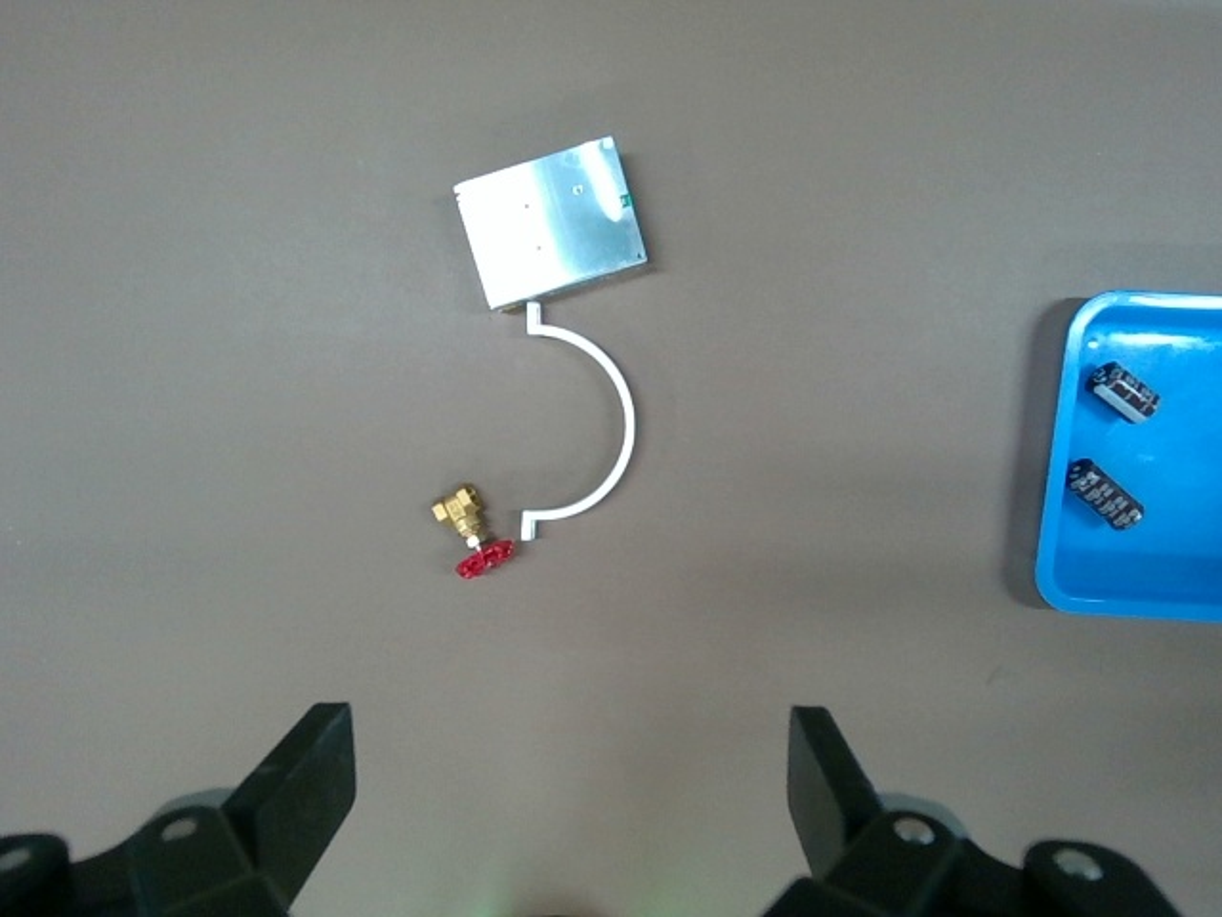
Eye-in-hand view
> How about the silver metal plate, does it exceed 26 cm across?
No
